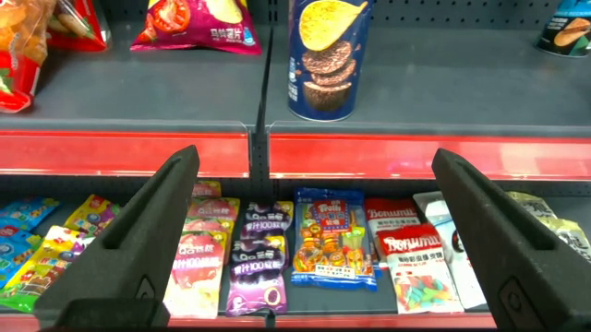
1. How far away from the viewer does the point at 67,131 sit (centimetres)?
26.2cm
2. For the point at 93,65 and the point at 402,97, whose distance to the camera is larger?
The point at 93,65
3. distance from camera to the point at 330,56 (centimetres)?
23.4cm
